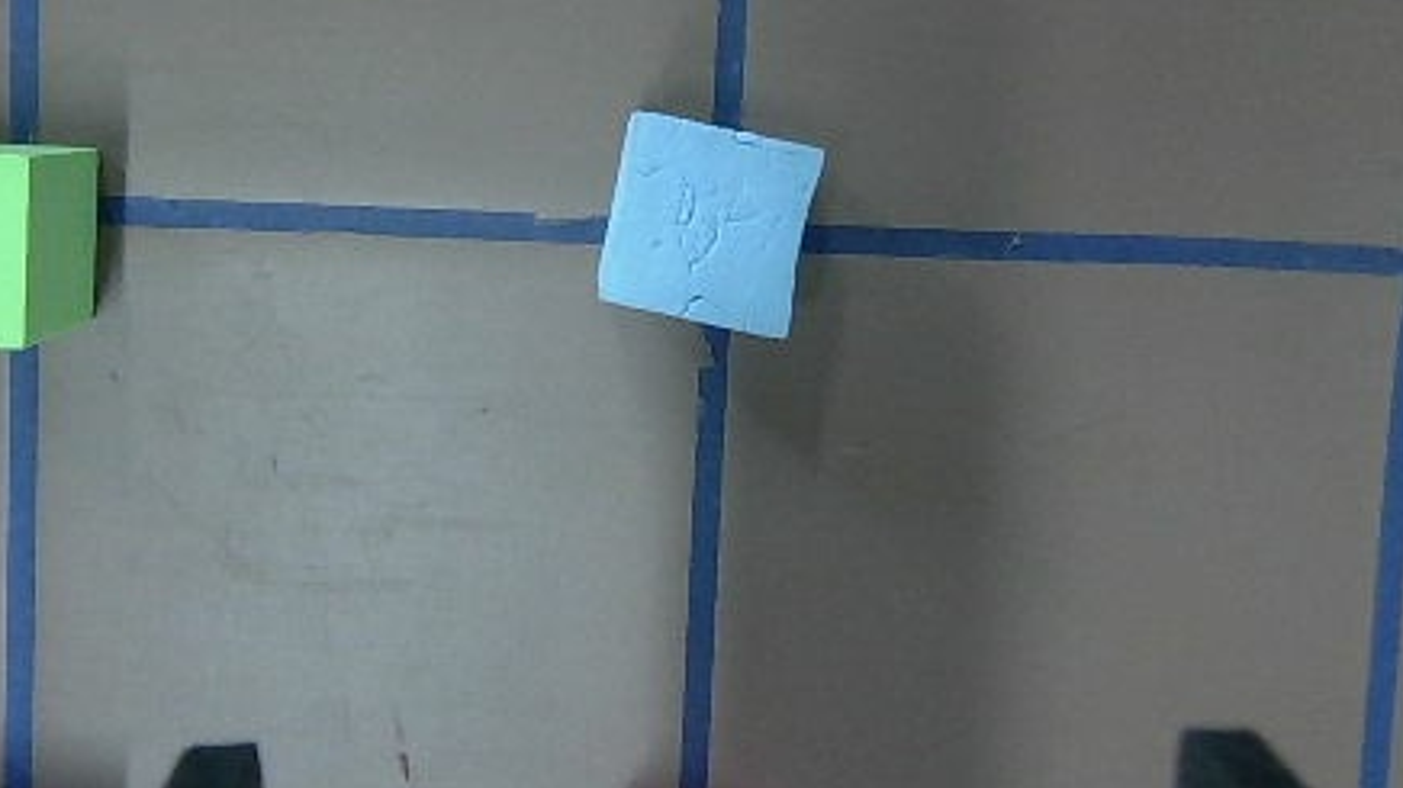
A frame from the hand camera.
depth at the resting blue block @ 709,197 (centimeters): 46.0
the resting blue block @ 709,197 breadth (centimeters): 6.1
